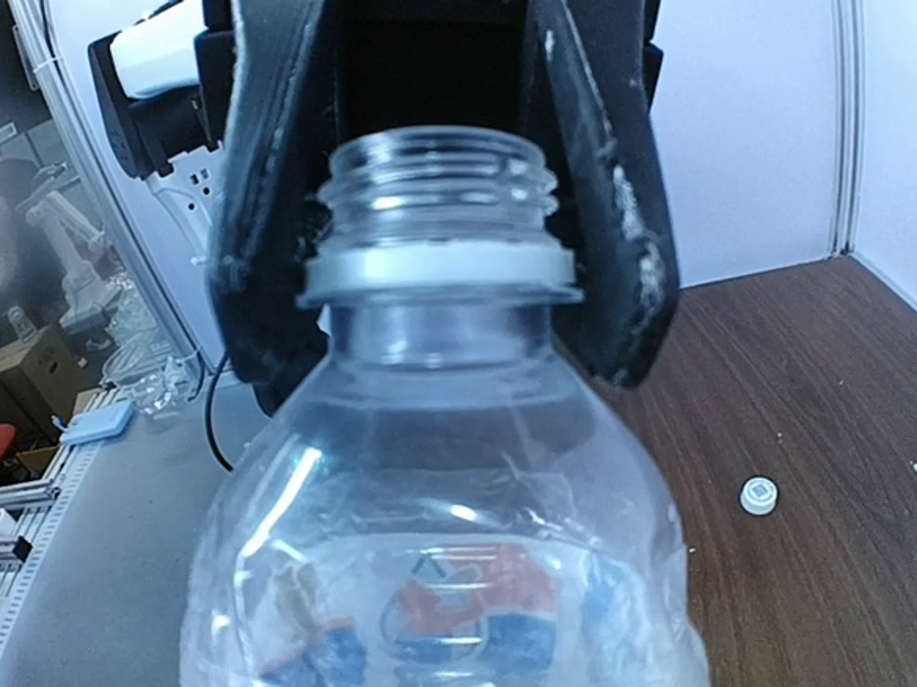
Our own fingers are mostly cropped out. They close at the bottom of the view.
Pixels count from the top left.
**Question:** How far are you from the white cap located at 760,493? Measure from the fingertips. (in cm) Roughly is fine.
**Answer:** 38 cm

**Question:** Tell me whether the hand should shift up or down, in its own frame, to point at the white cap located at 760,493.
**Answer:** down

